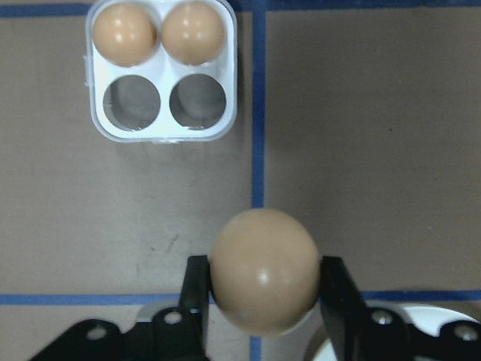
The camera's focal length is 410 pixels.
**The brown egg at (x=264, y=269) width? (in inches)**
Roughly 1.5in.

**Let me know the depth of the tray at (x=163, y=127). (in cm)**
Around 29.3cm.

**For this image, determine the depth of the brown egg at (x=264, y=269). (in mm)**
I'd say 134mm.

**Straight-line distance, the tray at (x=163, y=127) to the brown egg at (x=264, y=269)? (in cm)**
The distance is about 17.7cm.

